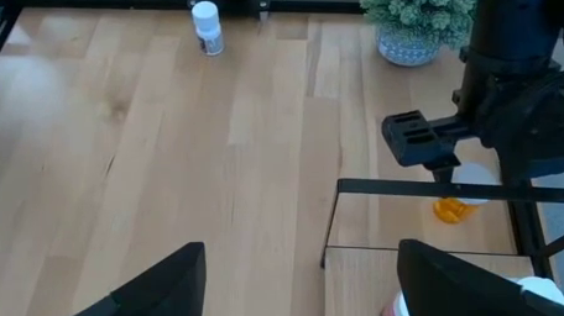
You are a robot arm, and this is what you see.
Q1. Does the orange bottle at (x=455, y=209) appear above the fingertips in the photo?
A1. yes

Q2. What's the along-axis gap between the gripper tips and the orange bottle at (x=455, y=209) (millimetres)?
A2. 313 millimetres

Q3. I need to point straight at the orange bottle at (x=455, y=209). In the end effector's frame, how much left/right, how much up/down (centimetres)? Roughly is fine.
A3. 20 centimetres right, 11 centimetres down

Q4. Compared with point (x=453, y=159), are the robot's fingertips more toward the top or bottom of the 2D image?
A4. bottom

